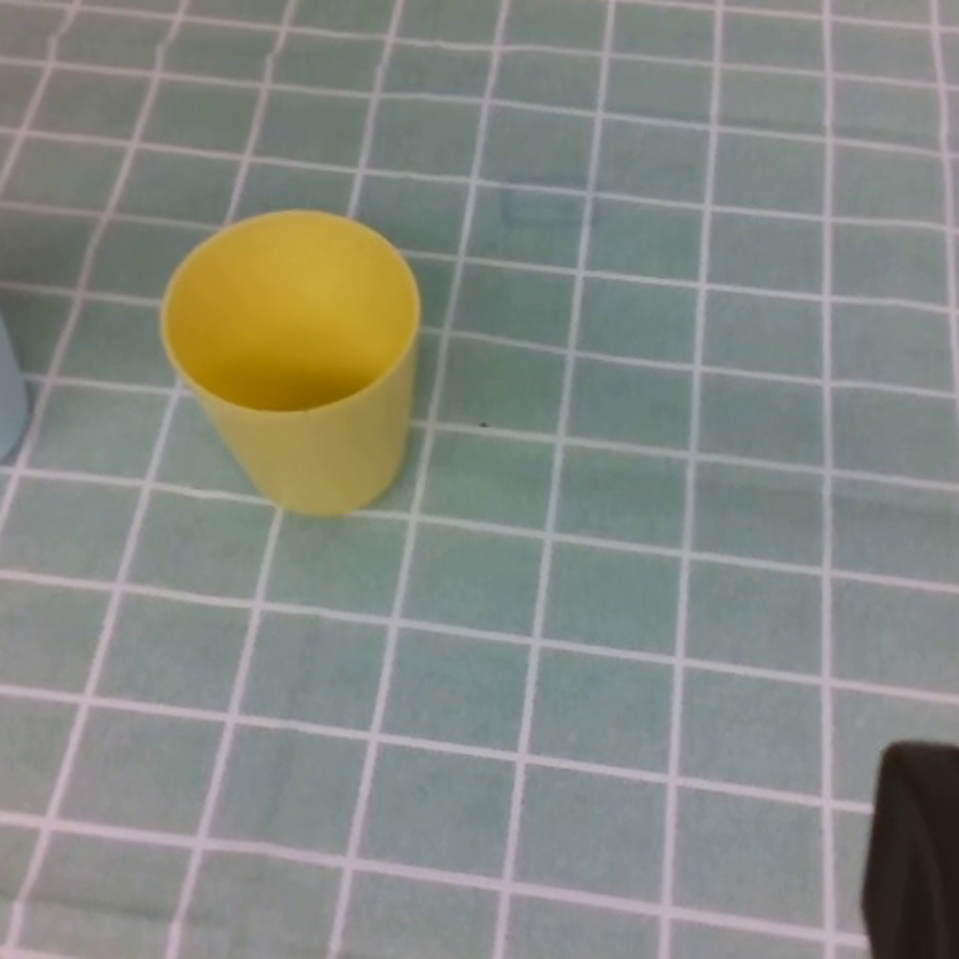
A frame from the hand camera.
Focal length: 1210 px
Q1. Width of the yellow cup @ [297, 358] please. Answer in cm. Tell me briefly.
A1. 8 centimeters wide.

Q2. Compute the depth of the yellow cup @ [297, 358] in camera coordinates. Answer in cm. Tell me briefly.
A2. About 44 centimeters from the camera.

